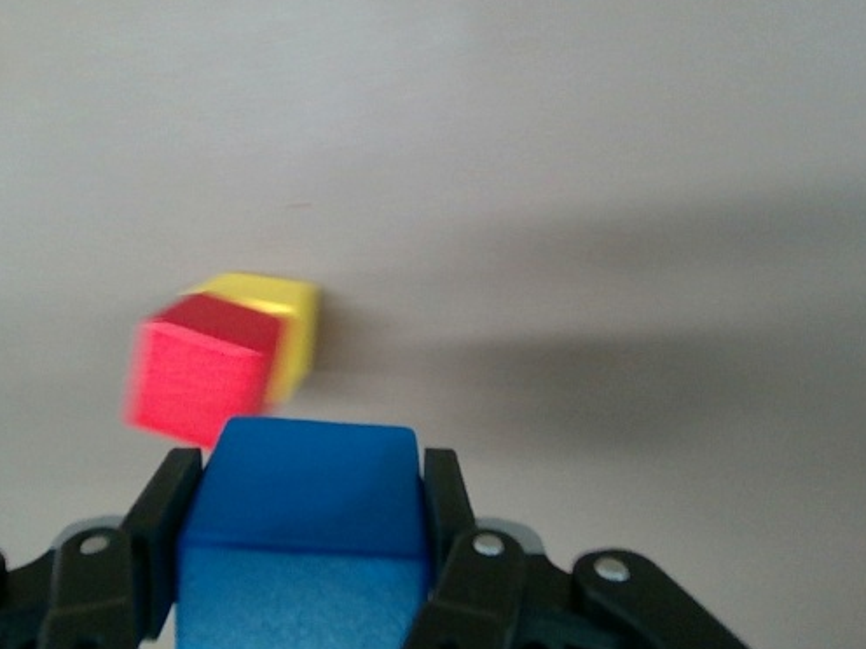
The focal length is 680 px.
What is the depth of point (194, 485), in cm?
15.0
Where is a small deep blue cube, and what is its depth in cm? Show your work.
Position in the image: (301, 517)
Endpoints: (180, 538), (428, 538)
Size in the image = 428 - 180 = 248 px
Actual size ≈ 4.6 cm
Distance from the camera = focal length · actual size / size in the image = 680 · 4.6 / 248 = 12.6 cm
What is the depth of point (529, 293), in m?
0.340
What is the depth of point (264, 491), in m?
0.140
